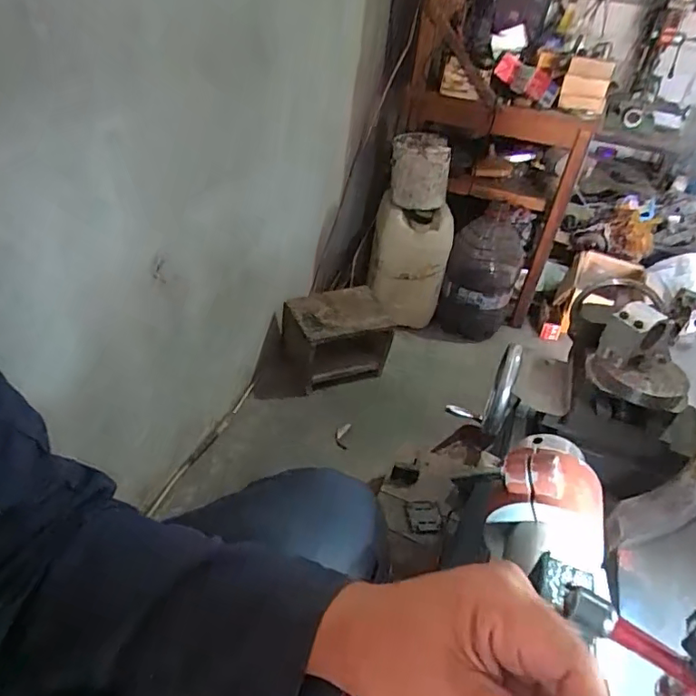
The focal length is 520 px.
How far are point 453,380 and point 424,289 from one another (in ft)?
1.11

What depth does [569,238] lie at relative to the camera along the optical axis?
2.29 m

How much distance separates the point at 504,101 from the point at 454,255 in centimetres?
48.4

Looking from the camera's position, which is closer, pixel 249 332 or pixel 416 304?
pixel 249 332

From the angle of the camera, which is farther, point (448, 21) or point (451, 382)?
point (451, 382)

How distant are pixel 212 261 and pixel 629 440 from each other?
0.75 metres

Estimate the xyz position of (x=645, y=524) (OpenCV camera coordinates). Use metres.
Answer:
(0.303, 0.179, 0.546)

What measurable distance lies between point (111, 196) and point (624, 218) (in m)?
2.07

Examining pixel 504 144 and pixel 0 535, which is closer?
pixel 0 535

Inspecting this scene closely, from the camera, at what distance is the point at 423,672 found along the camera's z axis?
0.755ft

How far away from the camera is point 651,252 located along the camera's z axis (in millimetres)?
2228

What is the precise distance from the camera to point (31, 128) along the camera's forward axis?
25.09 inches

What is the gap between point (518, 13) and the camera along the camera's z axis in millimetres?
1707

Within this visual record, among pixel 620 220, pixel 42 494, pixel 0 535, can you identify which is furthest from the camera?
pixel 620 220

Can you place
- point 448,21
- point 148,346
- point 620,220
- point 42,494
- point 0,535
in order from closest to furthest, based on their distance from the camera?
1. point 0,535
2. point 42,494
3. point 148,346
4. point 448,21
5. point 620,220

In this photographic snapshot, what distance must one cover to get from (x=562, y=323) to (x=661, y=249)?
78.1 centimetres

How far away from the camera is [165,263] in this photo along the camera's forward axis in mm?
940

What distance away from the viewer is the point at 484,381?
71.26 inches

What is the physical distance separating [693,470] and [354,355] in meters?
1.09

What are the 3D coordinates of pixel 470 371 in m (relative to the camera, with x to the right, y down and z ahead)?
(0.424, 0.081, 1.830)

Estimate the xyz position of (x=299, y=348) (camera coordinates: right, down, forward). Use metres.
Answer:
(-0.146, -0.001, 1.580)

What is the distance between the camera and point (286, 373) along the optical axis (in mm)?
1624

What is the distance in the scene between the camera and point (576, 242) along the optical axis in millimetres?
2272
